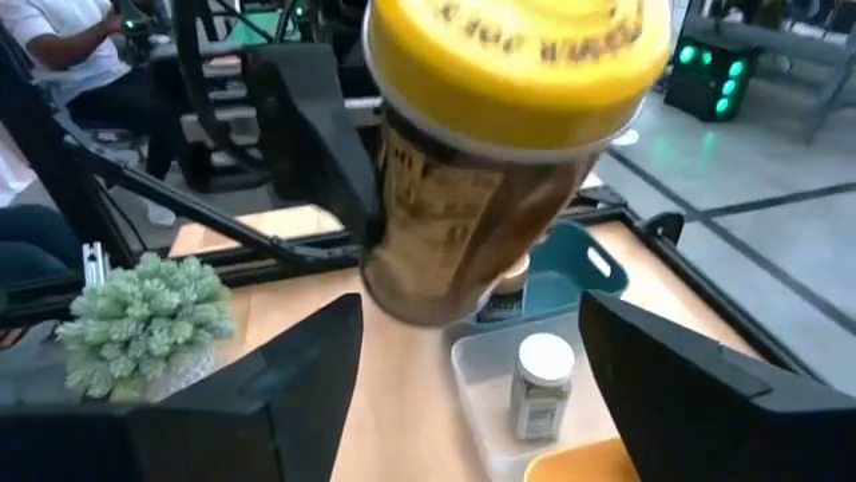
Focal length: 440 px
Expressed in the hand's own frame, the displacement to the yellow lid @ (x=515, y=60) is 0 cm to the right, 6 cm up and 3 cm back.
